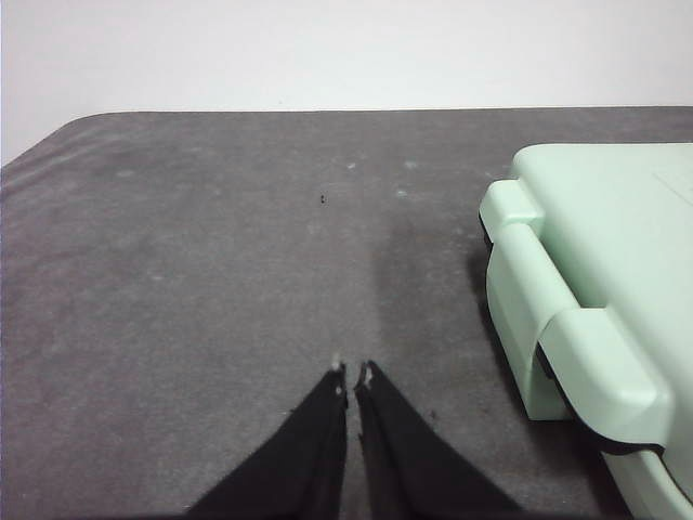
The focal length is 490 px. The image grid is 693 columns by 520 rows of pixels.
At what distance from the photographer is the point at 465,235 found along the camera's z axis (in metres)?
0.40

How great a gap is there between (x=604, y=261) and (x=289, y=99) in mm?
547

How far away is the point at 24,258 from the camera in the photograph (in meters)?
0.38

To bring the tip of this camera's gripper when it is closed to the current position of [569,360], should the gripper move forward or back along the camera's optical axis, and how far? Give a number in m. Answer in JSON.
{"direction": "forward", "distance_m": 0.065}

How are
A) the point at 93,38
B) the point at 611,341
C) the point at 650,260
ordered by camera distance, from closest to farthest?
1. the point at 611,341
2. the point at 650,260
3. the point at 93,38

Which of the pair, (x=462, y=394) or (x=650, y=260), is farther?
(x=462, y=394)

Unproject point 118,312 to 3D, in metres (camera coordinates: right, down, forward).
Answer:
(-0.154, 0.034, 0.322)

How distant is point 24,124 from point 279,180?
0.44 m

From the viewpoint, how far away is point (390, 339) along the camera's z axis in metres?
0.30

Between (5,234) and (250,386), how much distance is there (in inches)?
11.16

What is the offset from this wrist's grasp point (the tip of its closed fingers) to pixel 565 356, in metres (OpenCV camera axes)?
(0.081, 0.008, 0.068)

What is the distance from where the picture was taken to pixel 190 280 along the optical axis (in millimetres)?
352

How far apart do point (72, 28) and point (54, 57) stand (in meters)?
0.05

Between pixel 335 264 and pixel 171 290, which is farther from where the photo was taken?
pixel 335 264

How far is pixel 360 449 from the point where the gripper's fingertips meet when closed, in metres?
0.13

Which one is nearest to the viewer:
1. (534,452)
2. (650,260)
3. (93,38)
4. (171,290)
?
(650,260)

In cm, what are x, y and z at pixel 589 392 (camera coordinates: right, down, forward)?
(8.2, 4.6, 17.3)

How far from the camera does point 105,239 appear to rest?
399mm

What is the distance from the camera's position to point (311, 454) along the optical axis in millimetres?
80

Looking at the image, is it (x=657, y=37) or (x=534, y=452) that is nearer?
(x=534, y=452)

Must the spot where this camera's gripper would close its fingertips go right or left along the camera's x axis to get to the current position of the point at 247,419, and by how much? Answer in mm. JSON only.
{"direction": "left", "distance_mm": 55}

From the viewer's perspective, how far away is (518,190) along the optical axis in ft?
0.95

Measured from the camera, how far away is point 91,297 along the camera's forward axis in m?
0.34

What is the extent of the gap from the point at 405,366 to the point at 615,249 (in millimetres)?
124

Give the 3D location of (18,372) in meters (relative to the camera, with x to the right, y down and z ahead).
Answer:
(-0.190, 0.063, 0.279)

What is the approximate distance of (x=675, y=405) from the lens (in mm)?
159

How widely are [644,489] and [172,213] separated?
1.278ft
